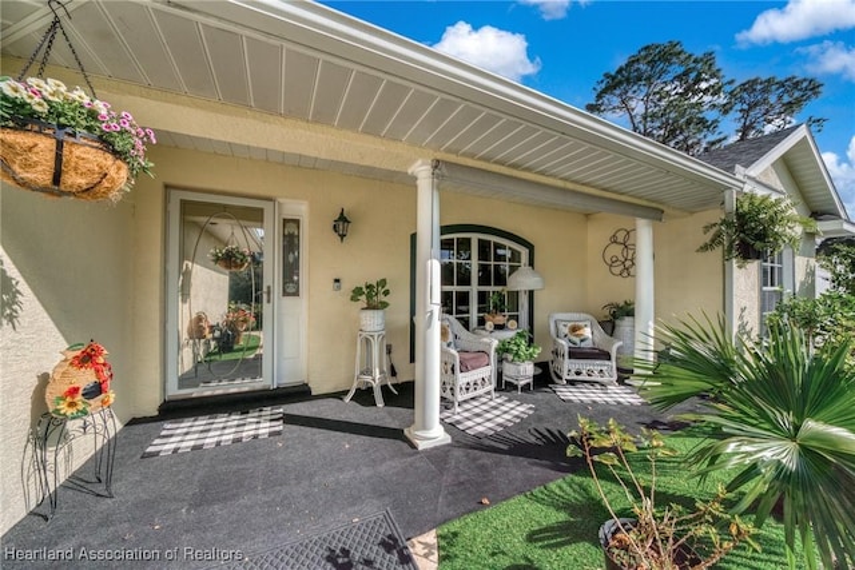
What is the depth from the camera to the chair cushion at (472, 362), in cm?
373.3
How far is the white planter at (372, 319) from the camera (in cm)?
367.8
